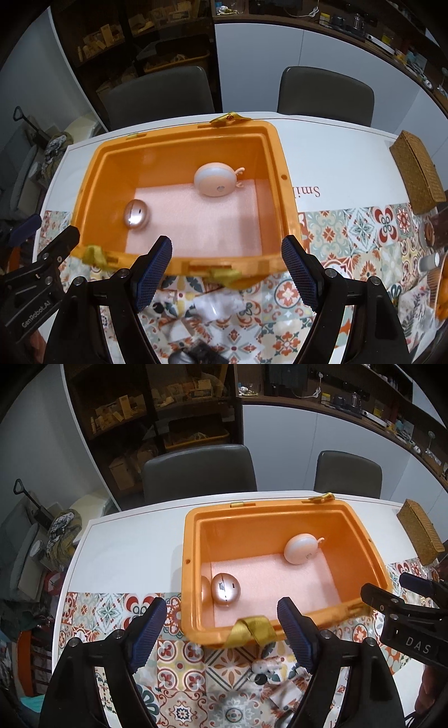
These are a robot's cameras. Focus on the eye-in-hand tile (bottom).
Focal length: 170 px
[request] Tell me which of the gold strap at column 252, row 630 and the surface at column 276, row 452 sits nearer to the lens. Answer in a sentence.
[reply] I'd say the gold strap at column 252, row 630.
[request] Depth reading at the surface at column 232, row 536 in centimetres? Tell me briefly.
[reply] 29.4 cm, roughly.
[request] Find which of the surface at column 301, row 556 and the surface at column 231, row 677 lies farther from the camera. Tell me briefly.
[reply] Looks like the surface at column 301, row 556.
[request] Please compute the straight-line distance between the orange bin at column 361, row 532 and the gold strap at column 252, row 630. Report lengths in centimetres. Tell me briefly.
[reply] Estimated: 23.8 cm.
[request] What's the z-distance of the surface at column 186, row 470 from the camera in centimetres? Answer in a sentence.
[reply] It's 50.1 cm away.
